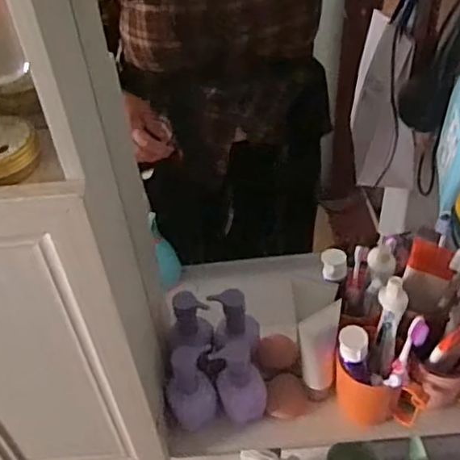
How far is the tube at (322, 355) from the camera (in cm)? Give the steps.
Edges: (328, 305), (319, 398)
True size ~ 11.2 cm
Apparent size = sqrt((328 - 319)**2 + (398 - 305)**2) = 93 px
Focal length ~ 580 px
Depth = focal length * true size / apparent size = 580 * 11.2 / 93 = 69.8 cm
